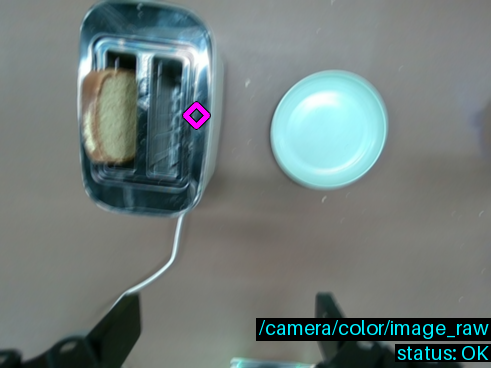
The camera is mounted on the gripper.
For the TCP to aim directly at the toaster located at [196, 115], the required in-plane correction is 5.0 centimeters left and 13.0 centimeters up.
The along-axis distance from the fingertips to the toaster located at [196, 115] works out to 19.3 centimeters.
